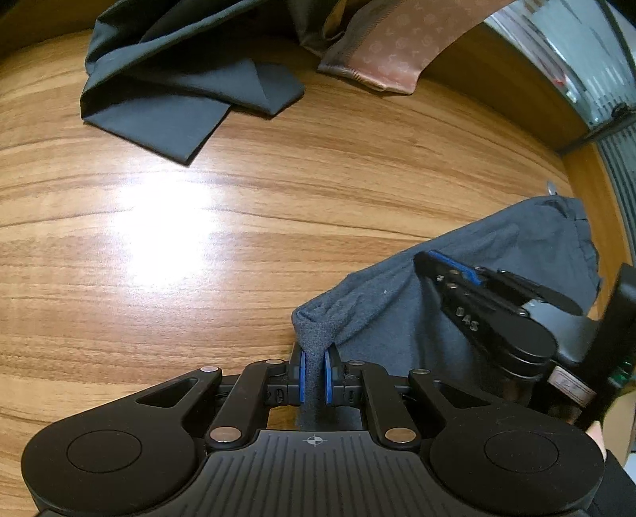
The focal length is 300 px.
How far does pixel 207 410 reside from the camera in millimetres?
71

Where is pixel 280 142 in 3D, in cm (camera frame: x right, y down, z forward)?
(-3.3, -9.8, 21.7)

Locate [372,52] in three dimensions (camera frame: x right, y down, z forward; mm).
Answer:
(57, -242, 264)

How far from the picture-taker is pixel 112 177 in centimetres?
16.3

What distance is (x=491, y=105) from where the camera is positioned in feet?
1.26

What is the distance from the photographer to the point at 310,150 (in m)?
0.23

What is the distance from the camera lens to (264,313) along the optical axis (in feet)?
0.61

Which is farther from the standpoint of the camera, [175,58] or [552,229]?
[552,229]

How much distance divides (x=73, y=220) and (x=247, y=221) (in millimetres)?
129

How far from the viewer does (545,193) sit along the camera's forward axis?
1.301 feet

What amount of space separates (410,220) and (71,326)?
0.910 ft

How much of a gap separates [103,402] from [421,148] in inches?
13.89

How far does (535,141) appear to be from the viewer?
43.8 centimetres

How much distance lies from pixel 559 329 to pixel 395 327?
4.30 inches

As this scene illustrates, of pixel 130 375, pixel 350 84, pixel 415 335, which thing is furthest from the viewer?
pixel 350 84

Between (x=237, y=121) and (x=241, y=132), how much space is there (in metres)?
0.01

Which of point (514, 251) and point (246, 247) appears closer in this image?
point (246, 247)

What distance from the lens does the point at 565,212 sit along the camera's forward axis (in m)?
0.35

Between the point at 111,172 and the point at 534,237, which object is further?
the point at 534,237

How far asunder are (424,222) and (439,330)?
104mm

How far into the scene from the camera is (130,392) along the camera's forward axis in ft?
0.47

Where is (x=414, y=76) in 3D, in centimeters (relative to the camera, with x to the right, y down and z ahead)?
(11.4, -23.6, 29.7)

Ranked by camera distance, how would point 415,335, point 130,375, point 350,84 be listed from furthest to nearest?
point 350,84 > point 415,335 > point 130,375
